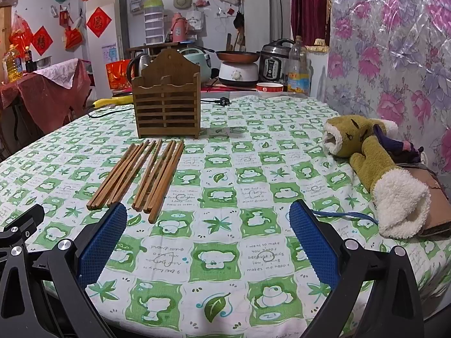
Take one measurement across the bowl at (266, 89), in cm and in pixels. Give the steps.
Actual size ≈ 11.5 cm
Edge pixels: (256, 89), (283, 89)
Apparent size = 283 − 256 = 27 px
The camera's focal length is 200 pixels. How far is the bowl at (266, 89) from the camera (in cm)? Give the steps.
Distance = focal length × actual size / apparent size = 200 × 11.5 / 27 = 85.2 cm
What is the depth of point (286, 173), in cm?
28.8
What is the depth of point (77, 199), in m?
0.231
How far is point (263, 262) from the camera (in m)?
0.153
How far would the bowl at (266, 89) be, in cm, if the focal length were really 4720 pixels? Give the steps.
Distance = focal length × actual size / apparent size = 4720 × 11.5 / 27 = 2010.4 cm
